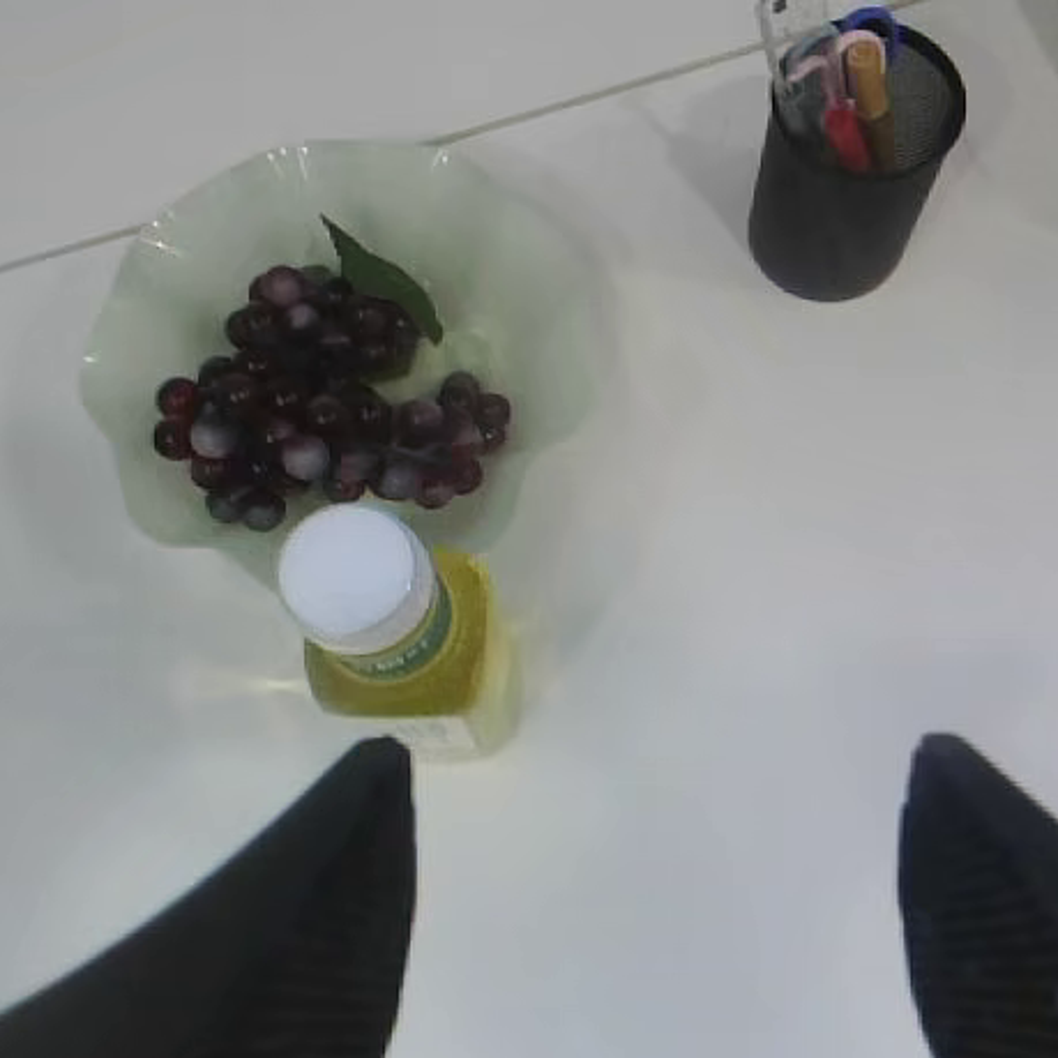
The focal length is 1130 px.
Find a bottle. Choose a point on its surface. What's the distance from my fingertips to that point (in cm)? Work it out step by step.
Where the fingertips would meet: at (657, 814), depth ≈ 12.0 cm
Bottle: at (409, 646), depth ≈ 33.0 cm
Forward = object depth - fingertip depth = 33.0 - 12.0 = 21.0 cm
Right of the fingertips ≈ -6.8 cm
Down from the fingertips ≈ 0.6 cm
Total distance = sqrt(forward^2 + right^2 + down^2) = sqrt(21.0^2 + (-6.8)^2 + 0.6^2) = 22.1 cm
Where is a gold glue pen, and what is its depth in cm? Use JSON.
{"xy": [863, 56], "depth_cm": 44.5}
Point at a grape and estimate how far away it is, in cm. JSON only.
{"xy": [171, 432], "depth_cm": 46.3}
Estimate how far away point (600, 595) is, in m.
0.52
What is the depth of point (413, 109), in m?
0.60
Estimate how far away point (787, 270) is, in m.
0.55
